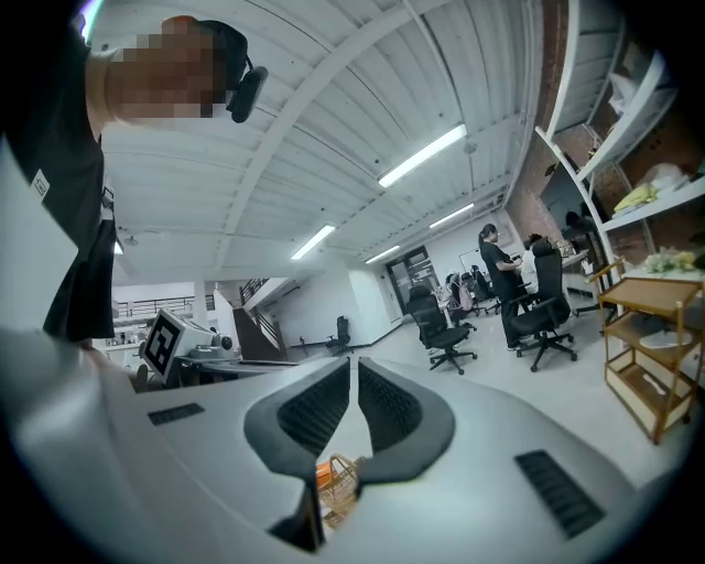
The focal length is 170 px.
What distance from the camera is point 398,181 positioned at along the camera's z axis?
8.112ft

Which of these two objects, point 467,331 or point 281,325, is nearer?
point 467,331

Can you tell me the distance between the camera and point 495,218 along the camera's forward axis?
373.0 cm

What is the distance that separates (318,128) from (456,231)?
4.403 m

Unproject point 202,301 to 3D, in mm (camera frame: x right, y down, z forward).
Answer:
(-2946, 446, 2560)

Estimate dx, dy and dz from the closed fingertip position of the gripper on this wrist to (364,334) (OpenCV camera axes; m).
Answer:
(0.278, 1.480, 4.311)

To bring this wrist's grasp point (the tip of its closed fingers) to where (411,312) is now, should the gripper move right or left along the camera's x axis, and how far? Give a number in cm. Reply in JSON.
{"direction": "right", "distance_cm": 82.4}

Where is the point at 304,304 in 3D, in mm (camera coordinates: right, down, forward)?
(-1620, 860, 5291)

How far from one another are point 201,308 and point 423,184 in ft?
15.728

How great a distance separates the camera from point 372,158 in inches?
74.60

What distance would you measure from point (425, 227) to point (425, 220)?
236mm

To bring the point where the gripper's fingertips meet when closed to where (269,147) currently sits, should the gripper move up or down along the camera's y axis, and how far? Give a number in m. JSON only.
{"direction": "up", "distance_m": 1.290}

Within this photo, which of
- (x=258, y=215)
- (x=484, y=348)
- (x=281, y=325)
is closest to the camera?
(x=484, y=348)

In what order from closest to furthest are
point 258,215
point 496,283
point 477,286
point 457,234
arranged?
point 496,283 → point 258,215 → point 477,286 → point 457,234

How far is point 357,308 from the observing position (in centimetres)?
450.7

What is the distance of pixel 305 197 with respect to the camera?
2.261 meters

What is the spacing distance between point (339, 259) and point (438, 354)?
3.482 meters

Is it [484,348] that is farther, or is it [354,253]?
[354,253]

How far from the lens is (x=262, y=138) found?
1213mm

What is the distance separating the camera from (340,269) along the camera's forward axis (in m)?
4.759

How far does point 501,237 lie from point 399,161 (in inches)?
151.50

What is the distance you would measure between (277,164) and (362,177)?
1199 mm

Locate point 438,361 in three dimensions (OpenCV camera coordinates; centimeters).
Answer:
(108.9, 107.5, 187.9)

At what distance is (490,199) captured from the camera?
340.1cm

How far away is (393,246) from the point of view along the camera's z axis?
454.5 centimetres

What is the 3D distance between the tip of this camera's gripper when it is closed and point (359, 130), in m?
2.147

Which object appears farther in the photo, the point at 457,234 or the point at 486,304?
the point at 457,234
